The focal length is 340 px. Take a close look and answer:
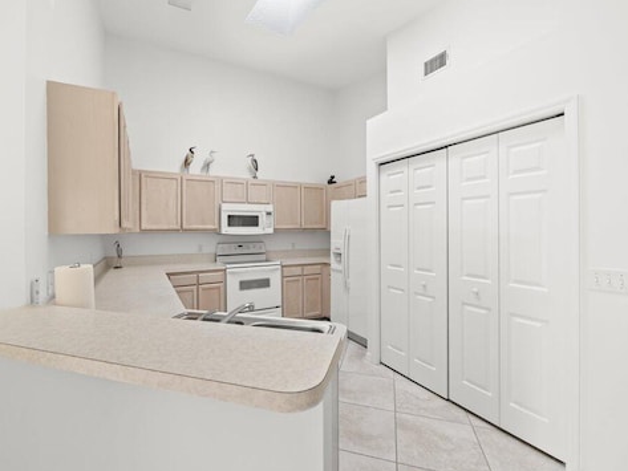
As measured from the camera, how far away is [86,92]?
1.66 meters

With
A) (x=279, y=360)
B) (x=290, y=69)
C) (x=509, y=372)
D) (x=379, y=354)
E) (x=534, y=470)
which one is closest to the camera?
(x=279, y=360)

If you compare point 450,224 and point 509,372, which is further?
point 450,224

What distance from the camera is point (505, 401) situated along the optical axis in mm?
2311

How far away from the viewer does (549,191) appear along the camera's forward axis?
6.86 feet

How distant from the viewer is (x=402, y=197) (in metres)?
3.21

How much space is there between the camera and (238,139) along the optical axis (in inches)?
194

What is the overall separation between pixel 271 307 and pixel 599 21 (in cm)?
394

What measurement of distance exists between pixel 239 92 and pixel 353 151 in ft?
6.36

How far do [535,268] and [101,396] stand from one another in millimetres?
2349

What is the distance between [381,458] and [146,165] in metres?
4.02

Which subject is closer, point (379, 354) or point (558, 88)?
point (558, 88)

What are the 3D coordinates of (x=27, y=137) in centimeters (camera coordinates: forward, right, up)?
(127, -114, 39)

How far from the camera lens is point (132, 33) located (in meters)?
3.94

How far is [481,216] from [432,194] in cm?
51

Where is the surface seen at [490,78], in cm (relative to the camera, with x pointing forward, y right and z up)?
(236, 119, 106)

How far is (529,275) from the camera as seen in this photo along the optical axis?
2200 millimetres

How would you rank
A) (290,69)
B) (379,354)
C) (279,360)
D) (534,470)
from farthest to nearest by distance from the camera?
(290,69) → (379,354) → (534,470) → (279,360)

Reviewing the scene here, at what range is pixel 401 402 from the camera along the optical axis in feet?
8.84

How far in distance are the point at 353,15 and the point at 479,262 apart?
9.12 ft

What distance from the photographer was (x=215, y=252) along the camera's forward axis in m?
4.71

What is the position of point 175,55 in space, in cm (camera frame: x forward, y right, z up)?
(440, -185, 240)

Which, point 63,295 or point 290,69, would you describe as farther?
point 290,69
